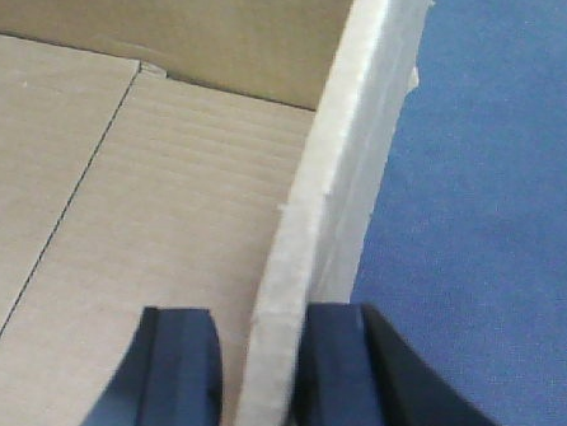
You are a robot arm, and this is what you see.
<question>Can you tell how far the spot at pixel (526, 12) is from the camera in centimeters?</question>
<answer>67 cm</answer>
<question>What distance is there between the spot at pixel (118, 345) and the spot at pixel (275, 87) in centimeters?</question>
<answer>15 cm</answer>
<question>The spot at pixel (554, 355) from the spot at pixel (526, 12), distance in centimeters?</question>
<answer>38 cm</answer>
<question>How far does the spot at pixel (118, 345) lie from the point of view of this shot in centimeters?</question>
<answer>29 cm</answer>
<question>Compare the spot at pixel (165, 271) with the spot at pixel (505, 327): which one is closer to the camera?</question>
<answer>the spot at pixel (165, 271)</answer>
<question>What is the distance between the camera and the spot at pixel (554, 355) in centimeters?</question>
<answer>47 cm</answer>
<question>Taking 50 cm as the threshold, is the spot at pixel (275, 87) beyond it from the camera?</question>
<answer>no</answer>
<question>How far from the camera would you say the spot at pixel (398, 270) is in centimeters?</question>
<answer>53 cm</answer>
